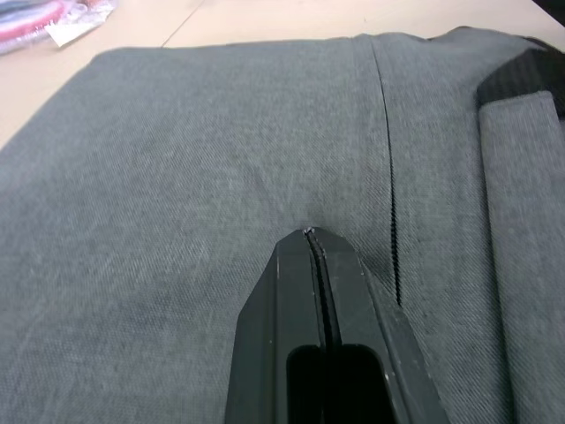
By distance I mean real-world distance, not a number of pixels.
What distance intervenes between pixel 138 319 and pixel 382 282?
0.066m

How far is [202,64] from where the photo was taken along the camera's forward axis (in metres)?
0.172

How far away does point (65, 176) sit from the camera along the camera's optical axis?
123 millimetres

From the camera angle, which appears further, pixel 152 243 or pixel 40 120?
pixel 40 120

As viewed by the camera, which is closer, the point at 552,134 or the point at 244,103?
the point at 552,134

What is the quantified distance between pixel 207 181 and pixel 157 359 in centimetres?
5.5

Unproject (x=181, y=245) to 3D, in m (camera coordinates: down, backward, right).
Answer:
(0.010, -0.102, -0.029)

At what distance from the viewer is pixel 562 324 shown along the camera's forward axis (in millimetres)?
71

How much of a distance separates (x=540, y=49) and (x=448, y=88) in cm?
4.0

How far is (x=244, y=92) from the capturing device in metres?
0.146

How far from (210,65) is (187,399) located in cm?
14.6

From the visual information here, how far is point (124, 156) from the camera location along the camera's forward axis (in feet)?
0.417

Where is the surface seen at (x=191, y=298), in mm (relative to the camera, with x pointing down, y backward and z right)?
(24, -94, -25)

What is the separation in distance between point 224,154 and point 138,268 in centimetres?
4.7

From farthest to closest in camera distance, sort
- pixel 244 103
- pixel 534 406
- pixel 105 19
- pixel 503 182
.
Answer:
pixel 105 19 > pixel 244 103 > pixel 503 182 > pixel 534 406

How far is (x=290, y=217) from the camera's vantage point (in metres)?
0.105

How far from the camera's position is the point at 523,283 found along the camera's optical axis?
79 mm

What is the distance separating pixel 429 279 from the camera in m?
0.087

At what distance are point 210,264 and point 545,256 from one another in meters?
0.084

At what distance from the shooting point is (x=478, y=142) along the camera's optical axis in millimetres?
111

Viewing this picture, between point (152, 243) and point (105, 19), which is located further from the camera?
point (105, 19)

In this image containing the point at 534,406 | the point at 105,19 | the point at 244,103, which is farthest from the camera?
the point at 105,19

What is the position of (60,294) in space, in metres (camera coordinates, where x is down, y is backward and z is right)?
(0.024, -0.098, -0.063)
